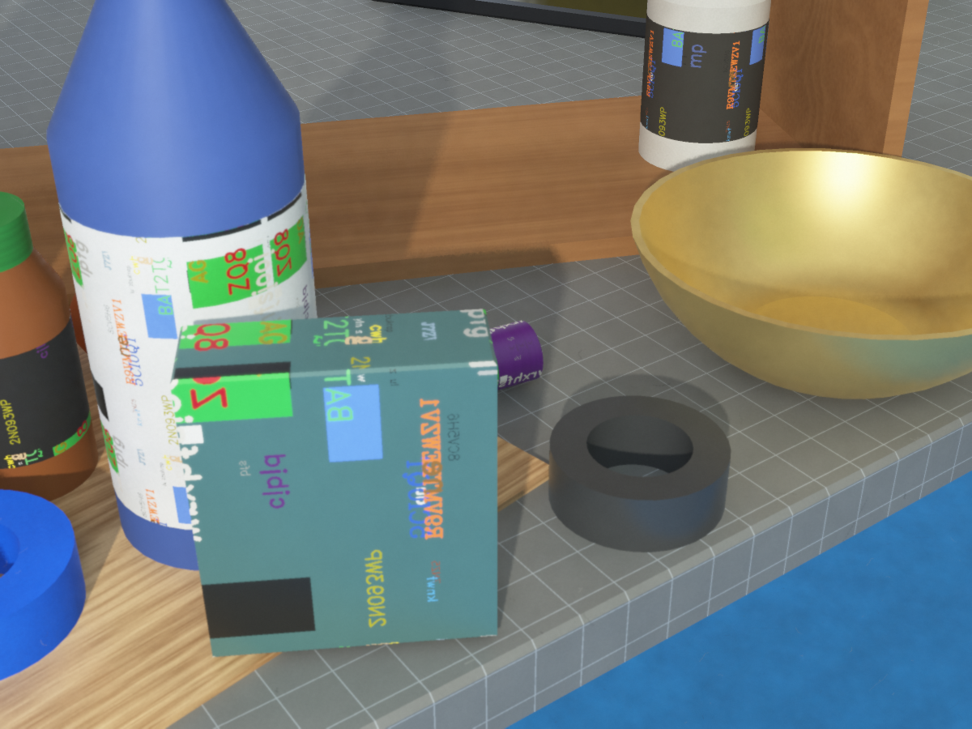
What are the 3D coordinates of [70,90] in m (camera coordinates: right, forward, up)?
(-0.100, 0.315, 0.066)

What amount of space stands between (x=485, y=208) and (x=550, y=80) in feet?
0.615

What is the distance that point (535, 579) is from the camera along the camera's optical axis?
370mm

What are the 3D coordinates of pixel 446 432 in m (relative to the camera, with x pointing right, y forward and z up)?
(-0.009, 0.311, -0.016)

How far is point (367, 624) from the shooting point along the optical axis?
1.116 feet

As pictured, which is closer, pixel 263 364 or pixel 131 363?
pixel 263 364

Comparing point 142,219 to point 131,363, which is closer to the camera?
point 142,219

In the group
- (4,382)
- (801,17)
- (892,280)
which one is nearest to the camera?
(4,382)

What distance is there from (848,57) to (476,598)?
33.2 centimetres

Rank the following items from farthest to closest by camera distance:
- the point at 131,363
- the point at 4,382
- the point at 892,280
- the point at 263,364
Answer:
the point at 892,280, the point at 4,382, the point at 131,363, the point at 263,364

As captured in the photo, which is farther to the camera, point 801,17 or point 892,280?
point 801,17

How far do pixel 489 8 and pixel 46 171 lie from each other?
327 mm

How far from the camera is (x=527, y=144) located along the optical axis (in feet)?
2.031

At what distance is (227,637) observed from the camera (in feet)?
1.107

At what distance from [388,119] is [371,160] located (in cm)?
5.2

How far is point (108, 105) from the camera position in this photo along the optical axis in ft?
1.006

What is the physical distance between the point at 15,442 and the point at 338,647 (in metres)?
0.118

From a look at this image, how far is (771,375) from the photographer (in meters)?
0.427

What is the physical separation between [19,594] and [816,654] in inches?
54.28

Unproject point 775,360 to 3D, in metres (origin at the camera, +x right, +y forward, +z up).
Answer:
(0.092, 0.414, 0.001)

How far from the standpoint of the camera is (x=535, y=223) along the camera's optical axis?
21.49 inches

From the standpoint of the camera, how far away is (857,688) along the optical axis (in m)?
1.531

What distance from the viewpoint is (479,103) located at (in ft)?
2.266
